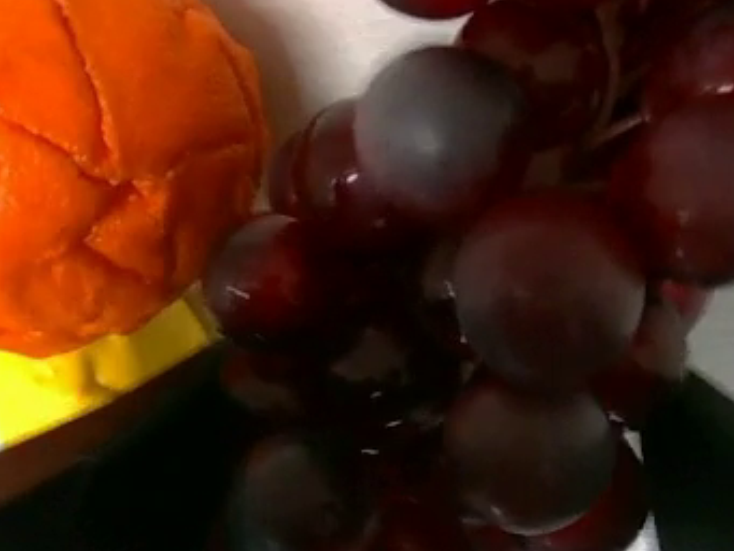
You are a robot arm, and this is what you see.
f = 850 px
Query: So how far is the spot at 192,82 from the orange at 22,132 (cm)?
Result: I'd say 2.5 cm.
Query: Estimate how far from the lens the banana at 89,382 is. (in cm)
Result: 17.4 cm from the camera.
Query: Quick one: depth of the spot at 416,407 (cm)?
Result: Depth: 11.6 cm.
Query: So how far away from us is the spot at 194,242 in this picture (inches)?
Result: The depth is 5.2 in.
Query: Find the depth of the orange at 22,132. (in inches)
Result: 4.6 in or so.
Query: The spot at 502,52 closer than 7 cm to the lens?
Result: no
